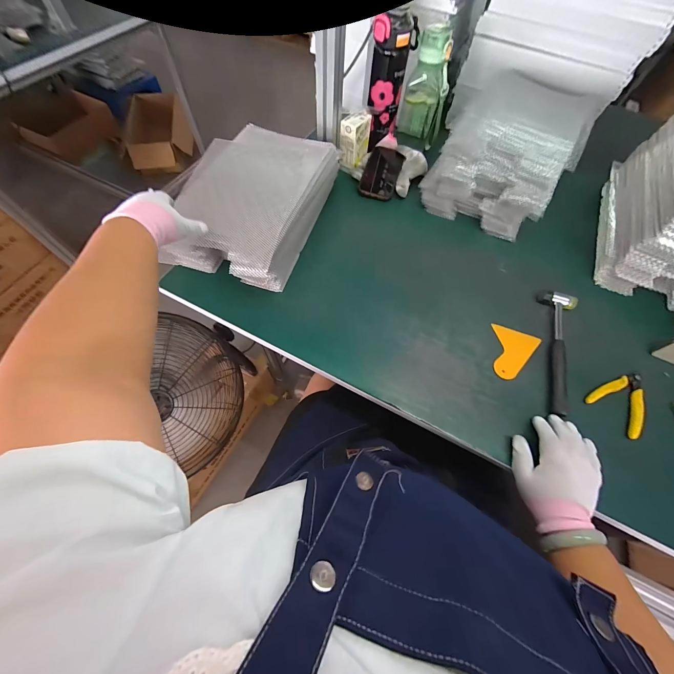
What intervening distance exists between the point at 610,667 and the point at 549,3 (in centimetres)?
165.2

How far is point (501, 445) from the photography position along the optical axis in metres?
0.435

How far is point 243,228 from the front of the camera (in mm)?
501

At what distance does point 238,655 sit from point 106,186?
2383mm

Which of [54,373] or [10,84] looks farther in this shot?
[10,84]

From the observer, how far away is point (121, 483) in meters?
0.163

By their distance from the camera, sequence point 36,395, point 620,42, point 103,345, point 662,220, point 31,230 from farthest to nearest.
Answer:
point 31,230 → point 620,42 → point 662,220 → point 103,345 → point 36,395

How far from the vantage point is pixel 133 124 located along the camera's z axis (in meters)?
1.728

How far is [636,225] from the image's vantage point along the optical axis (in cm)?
52.2

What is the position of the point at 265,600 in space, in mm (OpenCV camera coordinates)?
(-37, 135, 147)

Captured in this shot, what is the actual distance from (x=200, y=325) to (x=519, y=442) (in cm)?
77.6

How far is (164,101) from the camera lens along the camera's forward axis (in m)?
1.781

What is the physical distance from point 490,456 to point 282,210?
0.526 metres

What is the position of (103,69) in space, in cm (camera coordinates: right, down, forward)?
(-138.7, -159.0, 171.1)

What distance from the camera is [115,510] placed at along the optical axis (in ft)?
0.495

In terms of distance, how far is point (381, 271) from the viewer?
59.4cm

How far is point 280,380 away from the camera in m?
1.168

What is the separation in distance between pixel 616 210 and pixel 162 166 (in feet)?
6.876

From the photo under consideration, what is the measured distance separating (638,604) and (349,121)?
0.866 m

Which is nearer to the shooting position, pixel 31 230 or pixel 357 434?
pixel 357 434

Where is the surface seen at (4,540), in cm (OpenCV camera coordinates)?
(-14.5, 8.9, 12.6)

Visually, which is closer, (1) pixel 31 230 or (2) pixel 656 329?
(2) pixel 656 329

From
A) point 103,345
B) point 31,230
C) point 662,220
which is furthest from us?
point 31,230
